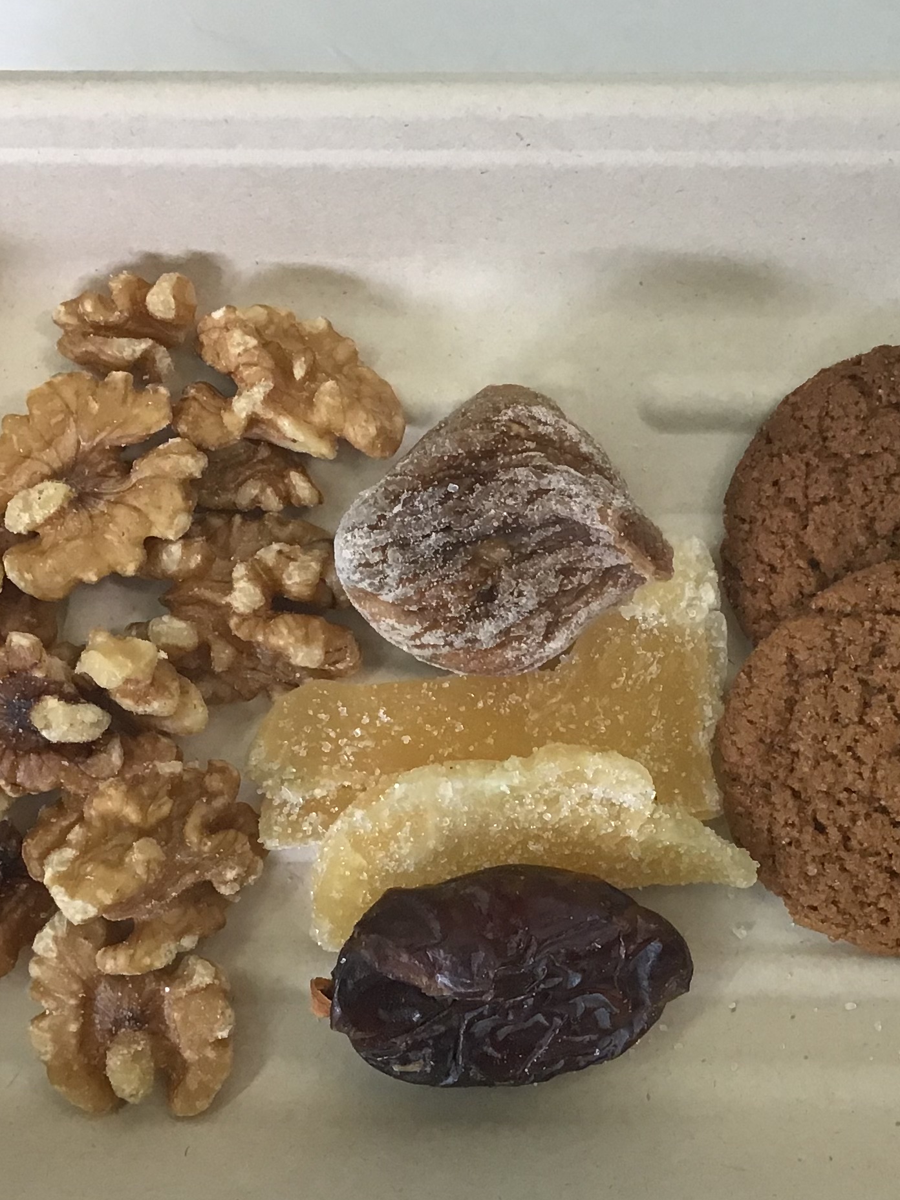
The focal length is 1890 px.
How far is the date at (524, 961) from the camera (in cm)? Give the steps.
Opposite edges: (328, 1021), (685, 940)
Actual span ≈ 4.8 cm
Apparent span = sqrt((685 - 328)^2 + (1021 - 940)^2) = 366 px
Depth = focal length * actual span / apparent span = 1890 * 4.8 / 366 = 24.8 cm
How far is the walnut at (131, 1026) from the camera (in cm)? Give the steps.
Opposite edges: (29, 1028), (234, 1028)
Actual span ≈ 2.7 cm
Apparent span = 234 - 29 = 205 px
Depth = focal length * actual span / apparent span = 1890 * 2.7 / 205 = 24.9 cm
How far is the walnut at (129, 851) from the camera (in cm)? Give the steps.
Opposite edges: (26, 865), (256, 812)
Actual span ≈ 3.0 cm
Apparent span = sqrt((256 - 26)^2 + (865 - 812)^2) = 236 px
Depth = focal length * actual span / apparent span = 1890 * 3.0 / 236 = 24.0 cm
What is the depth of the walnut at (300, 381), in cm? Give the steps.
Opposite edges: (204, 360), (401, 407)
Actual span ≈ 2.7 cm
Apparent span = sqrt((401 - 204)^2 + (407 - 360)^2) = 203 px
Depth = focal length * actual span / apparent span = 1890 * 2.7 / 203 = 25.1 cm
